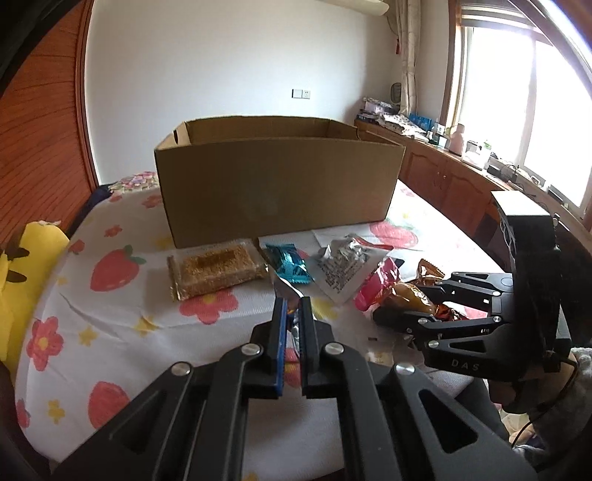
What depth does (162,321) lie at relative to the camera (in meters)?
0.169

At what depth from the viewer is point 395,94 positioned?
176.2 centimetres

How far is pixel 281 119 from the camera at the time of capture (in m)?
0.398

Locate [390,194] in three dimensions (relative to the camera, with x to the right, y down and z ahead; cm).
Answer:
(14.2, -7.6, 30.7)

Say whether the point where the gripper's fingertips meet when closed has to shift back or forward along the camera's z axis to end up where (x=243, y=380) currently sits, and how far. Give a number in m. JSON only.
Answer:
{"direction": "back", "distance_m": 0.068}

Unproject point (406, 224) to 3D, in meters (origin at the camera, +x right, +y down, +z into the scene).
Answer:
(0.182, -0.035, 0.339)

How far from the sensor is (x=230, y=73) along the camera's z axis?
1395 millimetres

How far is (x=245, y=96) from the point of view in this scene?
1569 mm

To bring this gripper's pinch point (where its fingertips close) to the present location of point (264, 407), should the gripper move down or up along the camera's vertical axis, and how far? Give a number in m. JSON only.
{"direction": "down", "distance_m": 0.076}

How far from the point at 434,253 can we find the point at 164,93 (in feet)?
6.694

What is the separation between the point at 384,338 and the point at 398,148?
0.765 feet

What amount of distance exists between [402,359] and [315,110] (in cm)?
213.8

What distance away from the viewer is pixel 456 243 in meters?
0.308

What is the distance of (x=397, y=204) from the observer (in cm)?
39.4

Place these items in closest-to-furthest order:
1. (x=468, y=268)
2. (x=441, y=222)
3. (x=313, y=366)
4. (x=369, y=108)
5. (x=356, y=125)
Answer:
(x=313, y=366) < (x=468, y=268) < (x=441, y=222) < (x=369, y=108) < (x=356, y=125)

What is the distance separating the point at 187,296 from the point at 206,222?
0.290 feet

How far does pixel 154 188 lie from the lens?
383mm

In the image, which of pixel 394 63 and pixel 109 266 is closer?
pixel 109 266

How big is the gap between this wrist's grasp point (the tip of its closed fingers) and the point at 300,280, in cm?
9.0

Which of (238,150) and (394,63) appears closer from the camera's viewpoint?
(238,150)

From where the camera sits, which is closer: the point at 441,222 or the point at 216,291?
the point at 216,291

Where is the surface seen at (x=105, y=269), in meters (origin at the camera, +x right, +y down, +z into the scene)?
(-0.229, 0.029, 0.204)

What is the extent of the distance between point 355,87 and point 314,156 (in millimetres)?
2160

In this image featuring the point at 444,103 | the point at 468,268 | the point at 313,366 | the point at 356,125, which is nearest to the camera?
the point at 313,366

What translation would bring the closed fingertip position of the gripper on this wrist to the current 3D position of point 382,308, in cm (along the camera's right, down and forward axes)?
(7.4, 1.7, 4.4)

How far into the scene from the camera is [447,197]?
1.220 m

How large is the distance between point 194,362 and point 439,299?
21.8cm
